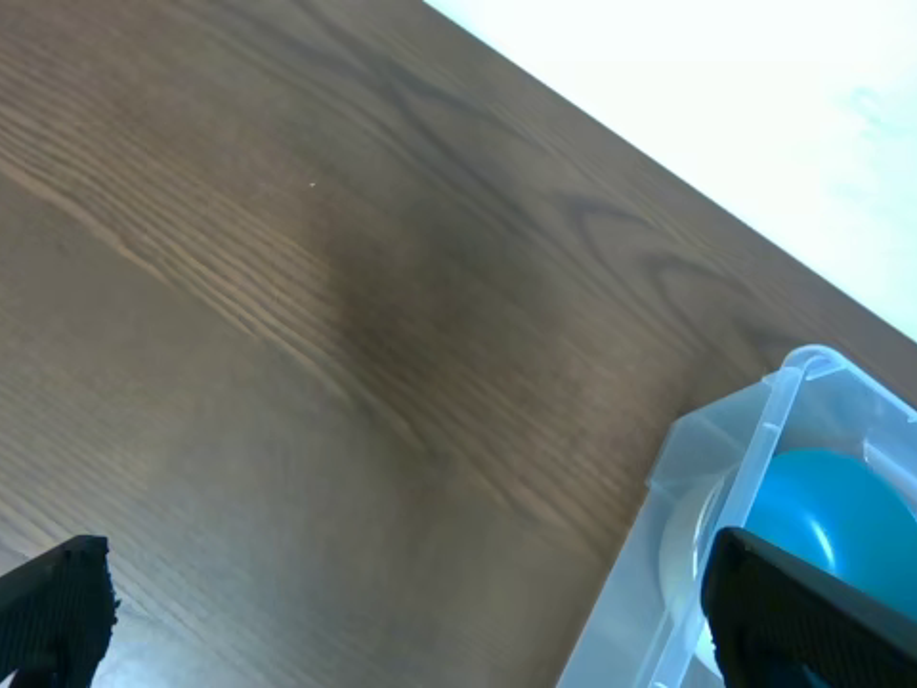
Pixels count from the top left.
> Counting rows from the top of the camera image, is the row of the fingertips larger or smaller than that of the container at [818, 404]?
larger
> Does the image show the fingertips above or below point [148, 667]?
above
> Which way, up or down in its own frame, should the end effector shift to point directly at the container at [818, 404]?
down
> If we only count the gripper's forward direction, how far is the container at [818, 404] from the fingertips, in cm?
28.1 cm
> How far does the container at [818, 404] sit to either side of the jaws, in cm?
right by 28.2 cm
